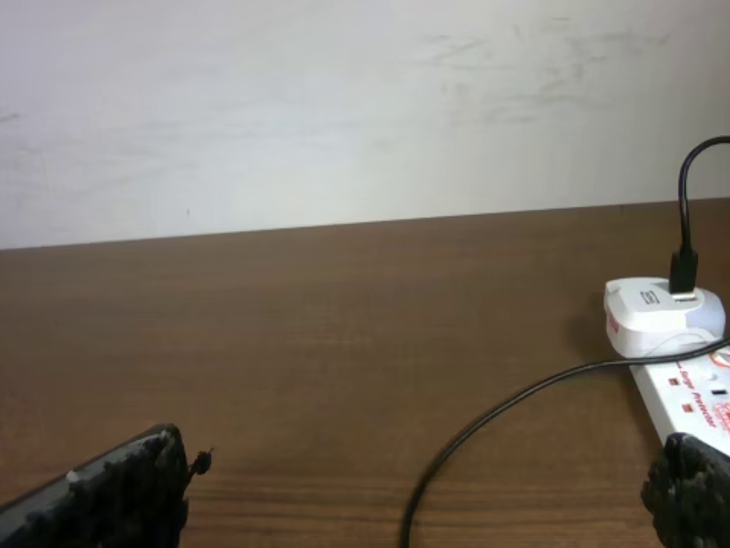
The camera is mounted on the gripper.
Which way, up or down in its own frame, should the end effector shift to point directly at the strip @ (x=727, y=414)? You'd move down.
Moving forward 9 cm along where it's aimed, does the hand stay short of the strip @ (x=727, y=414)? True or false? true
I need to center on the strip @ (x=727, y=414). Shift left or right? The answer is right.
